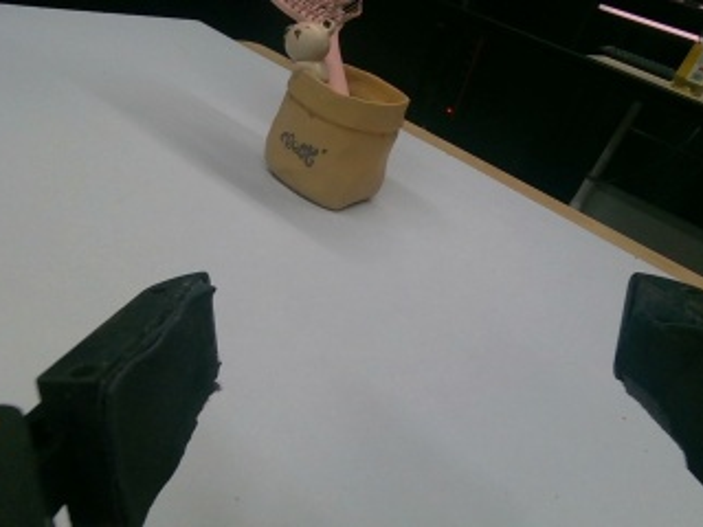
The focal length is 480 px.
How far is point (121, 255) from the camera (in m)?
0.228
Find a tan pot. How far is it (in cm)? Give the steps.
Location: (332, 137)
Endpoints: (276, 112), (386, 156)
Span in pixels = √((386 − 276)² + (156 − 112)²) = 118 px
True span ≈ 7.8 cm
Distance = focal length × true span ÷ span in pixels = 480 × 7.8 ÷ 118 = 31.7 cm
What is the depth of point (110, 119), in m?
0.337
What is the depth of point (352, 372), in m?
0.211
